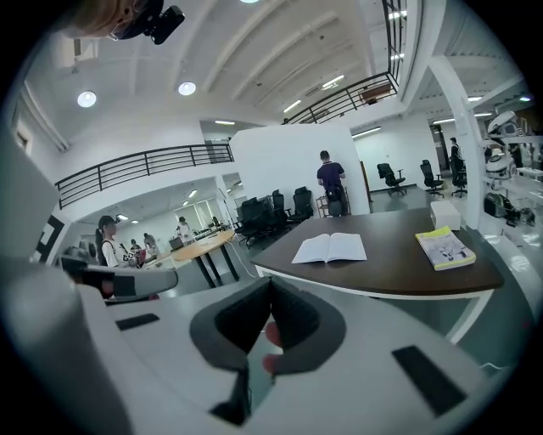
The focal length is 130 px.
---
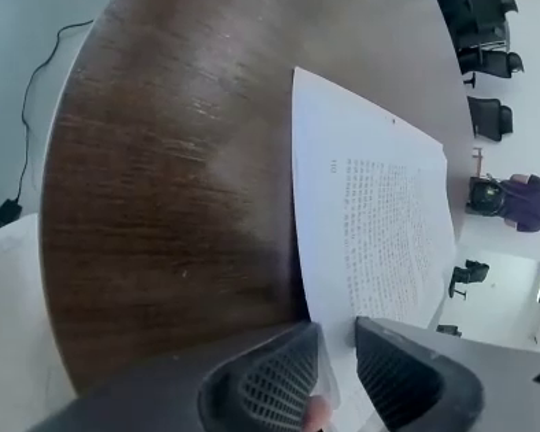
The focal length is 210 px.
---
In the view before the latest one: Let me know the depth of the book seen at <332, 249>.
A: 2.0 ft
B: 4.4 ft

A

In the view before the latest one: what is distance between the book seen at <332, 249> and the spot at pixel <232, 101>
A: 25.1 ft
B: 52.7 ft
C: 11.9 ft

A

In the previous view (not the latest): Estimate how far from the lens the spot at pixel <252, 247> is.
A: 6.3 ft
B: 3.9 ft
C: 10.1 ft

C

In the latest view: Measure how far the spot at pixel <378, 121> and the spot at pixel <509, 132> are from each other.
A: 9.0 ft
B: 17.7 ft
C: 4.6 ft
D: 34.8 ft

A

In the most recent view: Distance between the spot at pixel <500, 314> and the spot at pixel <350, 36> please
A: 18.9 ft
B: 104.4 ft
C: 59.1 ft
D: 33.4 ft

A

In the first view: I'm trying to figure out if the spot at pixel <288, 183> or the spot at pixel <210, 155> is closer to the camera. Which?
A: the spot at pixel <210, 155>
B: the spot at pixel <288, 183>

B

